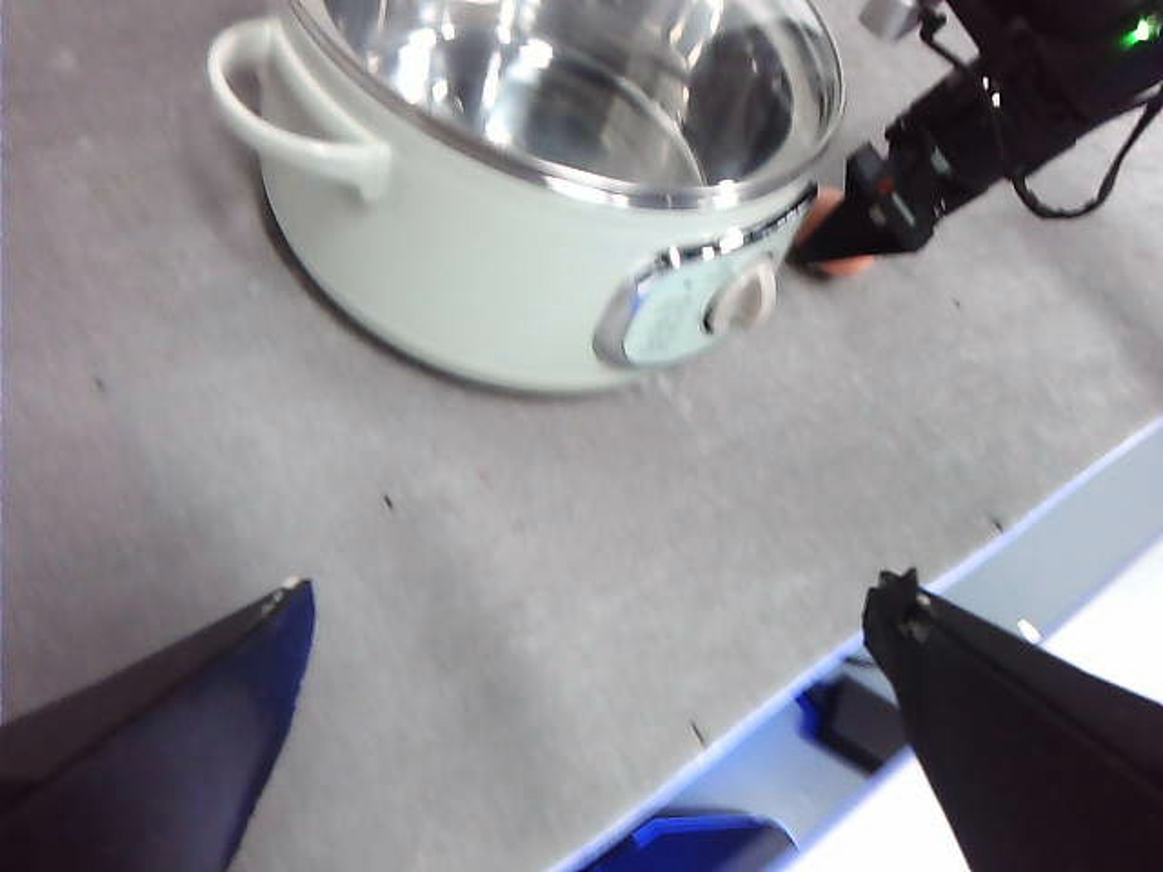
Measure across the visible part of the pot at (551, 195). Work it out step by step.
Real size ≈ 23.1 cm
Edge pixels: (268, 196), (811, 196)
Size in the image = 811 - 268 = 543 px
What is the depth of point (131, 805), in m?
0.087
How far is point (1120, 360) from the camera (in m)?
0.560
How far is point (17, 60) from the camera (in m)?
0.410
